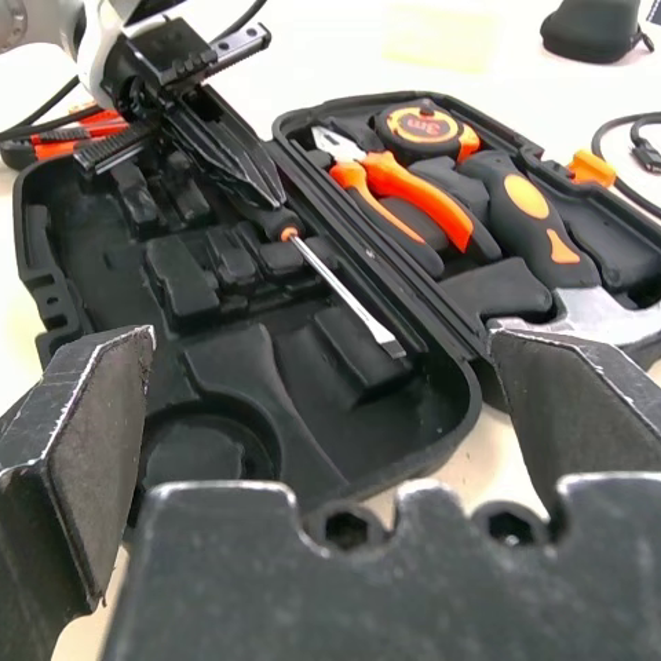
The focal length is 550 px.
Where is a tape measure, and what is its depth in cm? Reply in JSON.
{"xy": [417, 131], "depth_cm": 34.2}
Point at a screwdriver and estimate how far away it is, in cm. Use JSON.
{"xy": [280, 223], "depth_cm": 27.1}
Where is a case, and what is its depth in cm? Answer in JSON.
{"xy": [273, 386], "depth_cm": 20.0}
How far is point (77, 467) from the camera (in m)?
0.065
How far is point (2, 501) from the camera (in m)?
0.057
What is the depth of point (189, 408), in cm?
20.0
